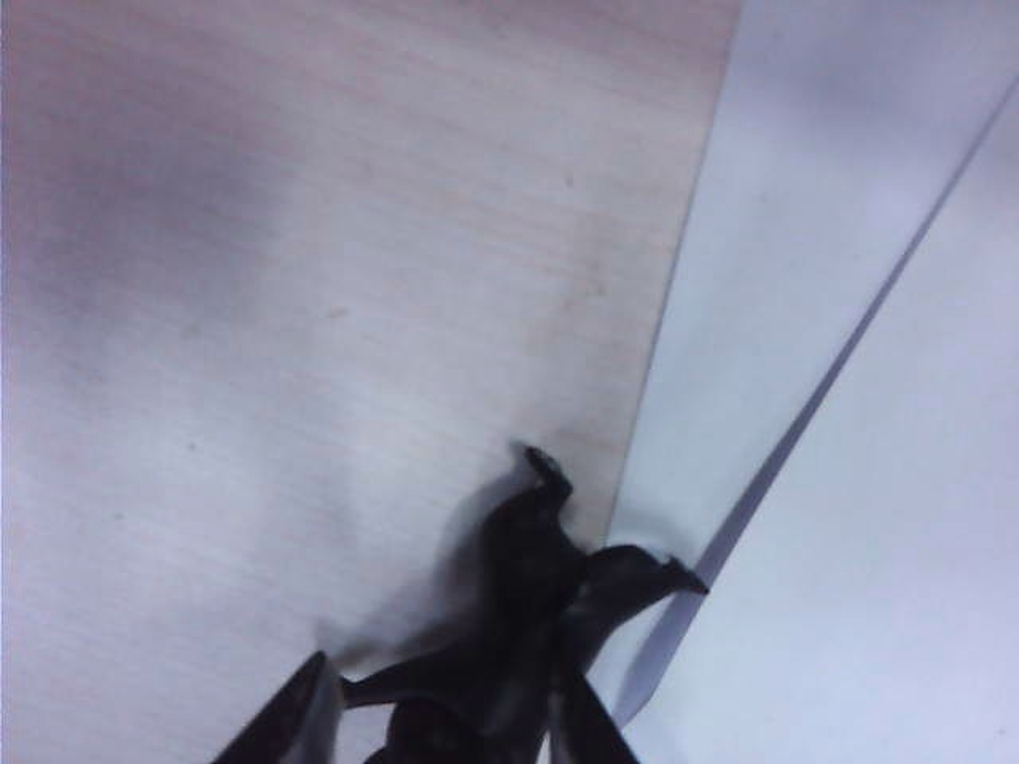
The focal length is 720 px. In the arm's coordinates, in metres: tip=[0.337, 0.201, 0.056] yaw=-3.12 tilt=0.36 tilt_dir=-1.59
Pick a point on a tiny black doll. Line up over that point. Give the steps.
Tiny black doll: at (526, 605)
Going straight down, the gripper lands at: (464, 578)
Error right in the image ~ 0.010 m
Error up in the image ~ 0.001 m
Image right, in the arm's axes = (cos(yaw), sin(yaw)) = (cos(-3.12), sin(-3.12)) = (-1.000, -0.022)
Image up, in the arm's axes = (-sin(yaw), cos(yaw)) = (0.022, -1.000)
Move = error right * image right + error up * image up = 0.010 * (-1.000, -0.022) + 0.001 * (0.022, -1.000) = (-0.010, -0.001) m
New position = tip + move = (0.337, 0.201) + (-0.010, -0.001) = (0.327, 0.200) m
Distance to move = sqrt((-0.010)**2 + (-0.001)**2) = 0.010 m
Lined up before moving (within 0.02 m)? 0.010 < 0.02, so yes
